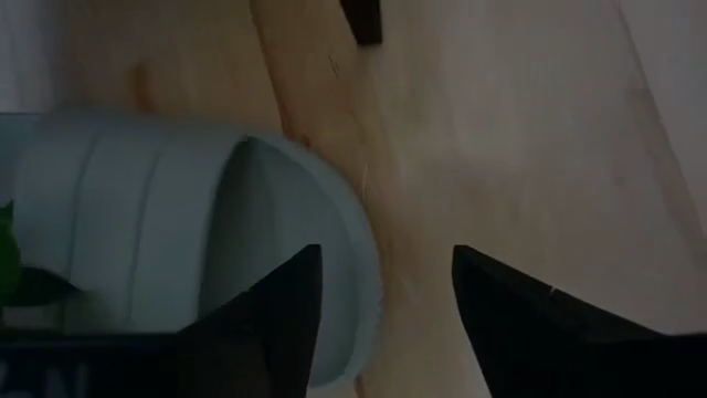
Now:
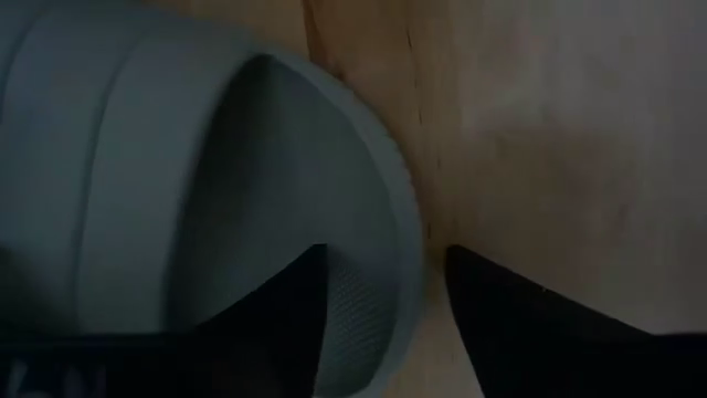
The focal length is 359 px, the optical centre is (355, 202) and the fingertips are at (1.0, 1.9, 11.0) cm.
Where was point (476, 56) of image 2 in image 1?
[401, 120]
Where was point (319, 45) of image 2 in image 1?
[289, 121]
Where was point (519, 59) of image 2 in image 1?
[430, 118]
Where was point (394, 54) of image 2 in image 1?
[344, 125]
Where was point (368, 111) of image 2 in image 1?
[332, 166]
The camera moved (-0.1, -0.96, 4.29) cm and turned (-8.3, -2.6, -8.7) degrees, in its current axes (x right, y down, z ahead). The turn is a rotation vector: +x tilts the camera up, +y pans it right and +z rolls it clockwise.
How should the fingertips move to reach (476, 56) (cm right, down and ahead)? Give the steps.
Same point in image 1: (401, 120)
Lens distortion: small
Corrected for the turn = (401, 120) rotated by (8.3, 2.6, 8.7) degrees = (437, 72)
Shift in x = 437 - 476 = -39 px
Pixels from centre = 437 - 355 = 82 px
Depth = (focal length · move right - pixels from centre · move ahead) / shift = (359 · (-0.1) - 82 · 4.29) / (-39) = (-35.9 - 351.78) / (-39) = -387.68 / (-39) = 9.9 cm
Right of the camera = (x - centre x) · depth / focal length = (476 - 355) · 9.9 / 359 = 3.3 cm
Down from the camera = (y - centre y) · depth / focal length = (56 - 202) · 9.9 / 359 = -4.0 cm
From the fingertips = (right, down, depth) - fingertips = (3.3, -4.0, 9.9) - (1.0, 1.9, 11.0) = (2.3, -5.9, -1.1) cm
If I closed now, would that point be between the fingertips? no
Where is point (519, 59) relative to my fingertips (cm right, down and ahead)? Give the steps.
Same point in image 1: (430, 118)
Lens distortion: small
Corrected for the turn = (430, 118) rotated by (8.3, 2.6, 8.7) degrees = (468, 74)
Shift in x = 468 - 519 = -51 px
Pixels from centre = 468 - 355 = 113 px
Depth = (focal length · move right - pixels from centre · move ahead) / shift = (359 · (-0.1) - 113 · 4.29) / (-51) = (-35.9 - 484.77) / (-51) = -520.67 / (-51) = 10.2 cm
Right of the camera = (x - centre x) · depth / focal length = (519 - 355) · 10.2 / 359 = 4.7 cm
Down from the camera = (y - centre y) · depth / focal length = (59 - 202) · 10.2 / 359 = -4.1 cm
From the fingertips = (right, down, depth) - fingertips = (4.7, -4.1, 10.2) - (1.0, 1.9, 11.0) = (3.7, -6.0, -0.8) cm
If I closed now, would that point be between the fingertips? no
